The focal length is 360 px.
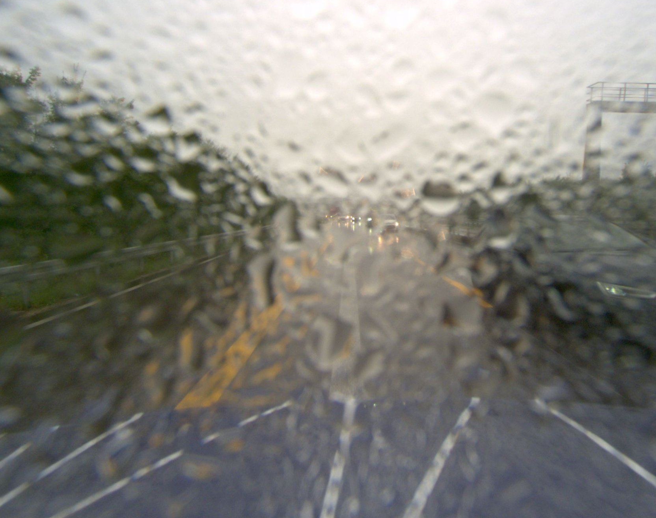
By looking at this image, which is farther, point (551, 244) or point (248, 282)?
point (248, 282)

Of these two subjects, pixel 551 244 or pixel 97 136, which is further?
pixel 97 136

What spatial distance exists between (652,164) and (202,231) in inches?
2240

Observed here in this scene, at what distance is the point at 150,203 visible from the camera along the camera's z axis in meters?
18.7

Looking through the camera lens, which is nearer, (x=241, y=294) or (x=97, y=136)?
(x=241, y=294)

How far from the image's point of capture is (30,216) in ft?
37.4

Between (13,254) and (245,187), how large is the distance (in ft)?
87.5

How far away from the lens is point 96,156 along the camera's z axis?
15.3 m

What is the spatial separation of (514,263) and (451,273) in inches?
155

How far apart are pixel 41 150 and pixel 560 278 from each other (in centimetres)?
1587

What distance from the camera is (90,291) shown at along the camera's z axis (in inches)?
343

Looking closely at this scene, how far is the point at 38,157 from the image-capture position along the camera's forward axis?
1167 cm

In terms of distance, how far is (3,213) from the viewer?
10.5 m

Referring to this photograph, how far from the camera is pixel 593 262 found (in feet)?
14.8

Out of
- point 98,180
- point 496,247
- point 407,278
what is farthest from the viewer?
point 98,180

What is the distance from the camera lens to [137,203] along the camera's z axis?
17.4 metres

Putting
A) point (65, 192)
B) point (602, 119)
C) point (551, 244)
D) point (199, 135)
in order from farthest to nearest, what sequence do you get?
point (199, 135) → point (602, 119) → point (65, 192) → point (551, 244)

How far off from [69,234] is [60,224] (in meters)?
0.71

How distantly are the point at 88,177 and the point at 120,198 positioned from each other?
1589 mm

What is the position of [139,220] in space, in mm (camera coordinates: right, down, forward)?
(-9254, -1982, 18518)

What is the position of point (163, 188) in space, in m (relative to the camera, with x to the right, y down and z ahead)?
(-8.28, -3.67, 18.65)

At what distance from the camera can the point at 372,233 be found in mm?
29168

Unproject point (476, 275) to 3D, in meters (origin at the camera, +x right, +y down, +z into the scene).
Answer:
(2.91, 0.32, 6.84)
